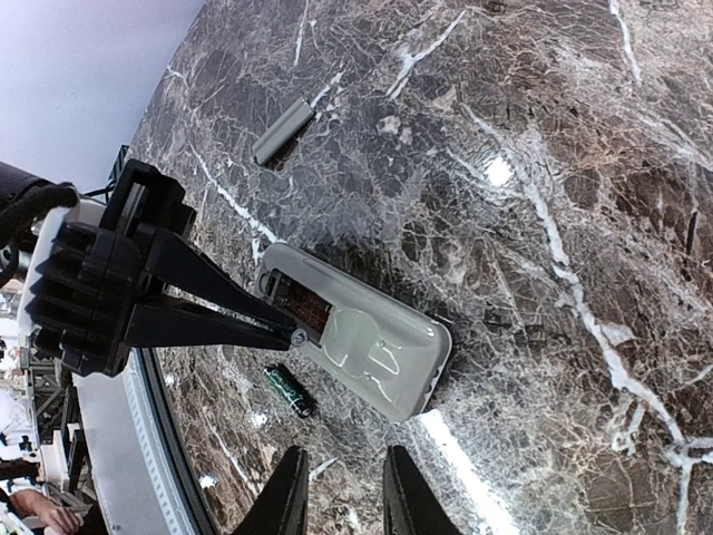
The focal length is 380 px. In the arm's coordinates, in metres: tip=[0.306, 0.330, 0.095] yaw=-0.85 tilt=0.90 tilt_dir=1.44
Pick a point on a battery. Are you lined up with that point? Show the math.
Battery: at (287, 387)
Going straight down, the gripper lands at: (467, 410)
Error right in the image ≈ -0.110 m
Error up in the image ≈ 0.004 m
Image right, in the arm's axes = (cos(yaw), sin(yaw)) = (cos(-0.85), sin(-0.85)) = (0.660, -0.751)
Image up, in the arm's axes = (-sin(yaw), cos(yaw)) = (0.751, 0.660)
Move = error right × image right + error up × image up = -0.110 × (0.660, -0.751) + 0.004 × (0.751, 0.660) = (-0.070, 0.085) m
New position = tip + move = (0.306, 0.330) + (-0.070, 0.085) = (0.236, 0.415) m
Length of the move = √((-0.070)² + 0.085²) = 0.110 m
Lined up (within 0.02 m)? 0.110 ≥ 0.02, so no
